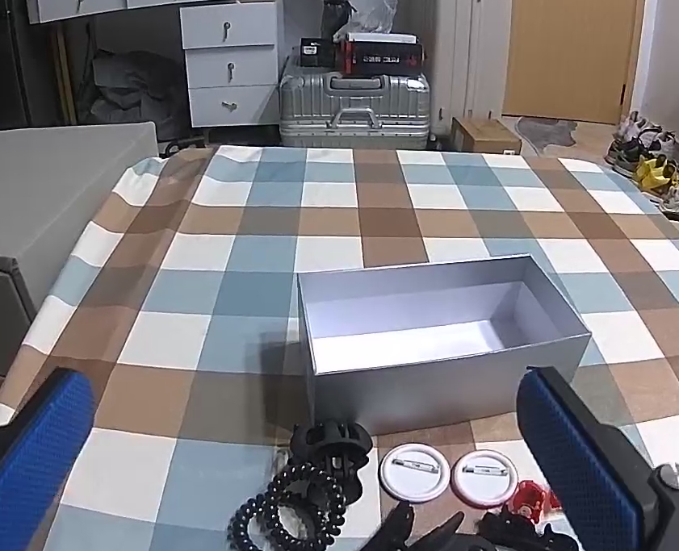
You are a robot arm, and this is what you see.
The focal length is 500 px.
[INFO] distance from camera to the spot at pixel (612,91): 213.6 cm
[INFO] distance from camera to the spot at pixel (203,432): 30.3 cm
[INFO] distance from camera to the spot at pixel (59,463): 8.6 cm
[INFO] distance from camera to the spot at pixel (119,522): 24.2 cm
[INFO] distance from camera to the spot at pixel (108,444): 28.5 cm
